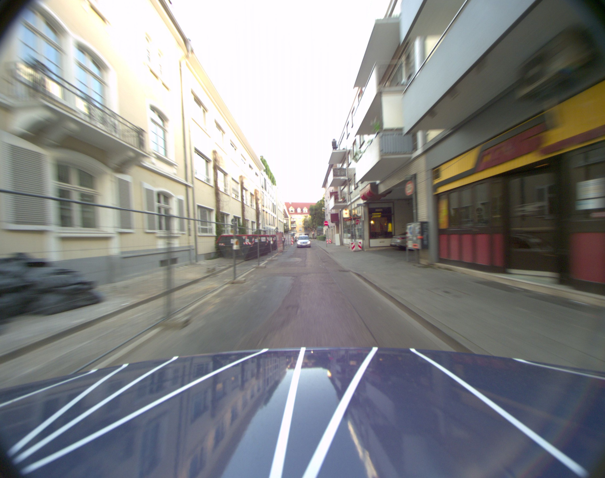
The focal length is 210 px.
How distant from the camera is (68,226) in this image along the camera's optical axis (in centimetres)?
741

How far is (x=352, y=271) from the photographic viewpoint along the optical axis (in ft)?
32.2

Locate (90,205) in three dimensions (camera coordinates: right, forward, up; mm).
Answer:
(-7403, 7393, 1241)

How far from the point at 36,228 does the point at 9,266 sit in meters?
1.23

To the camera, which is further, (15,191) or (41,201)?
(41,201)

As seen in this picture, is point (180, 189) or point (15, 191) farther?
point (180, 189)

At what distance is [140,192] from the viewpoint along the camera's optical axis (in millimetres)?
9090

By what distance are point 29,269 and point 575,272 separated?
11.3m

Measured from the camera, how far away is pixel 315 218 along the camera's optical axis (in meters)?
63.1

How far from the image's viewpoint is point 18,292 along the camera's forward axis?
454 centimetres

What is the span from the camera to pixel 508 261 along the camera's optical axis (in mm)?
5355

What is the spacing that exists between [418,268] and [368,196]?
21.6ft

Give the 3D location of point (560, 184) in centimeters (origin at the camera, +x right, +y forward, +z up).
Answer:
(553, 457, 121)

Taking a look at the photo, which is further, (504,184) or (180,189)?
(180,189)

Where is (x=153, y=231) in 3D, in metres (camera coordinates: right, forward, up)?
(-6.91, 9.77, 0.47)

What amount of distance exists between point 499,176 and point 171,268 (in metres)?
13.3

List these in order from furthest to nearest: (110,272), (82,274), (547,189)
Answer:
(110,272)
(82,274)
(547,189)

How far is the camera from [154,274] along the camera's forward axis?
9.73 m

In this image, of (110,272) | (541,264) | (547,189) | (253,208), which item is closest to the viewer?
(541,264)

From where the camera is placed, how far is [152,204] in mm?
9750

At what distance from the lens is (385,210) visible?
673 inches

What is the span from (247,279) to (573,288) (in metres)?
8.62

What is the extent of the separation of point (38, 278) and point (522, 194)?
12.0 metres
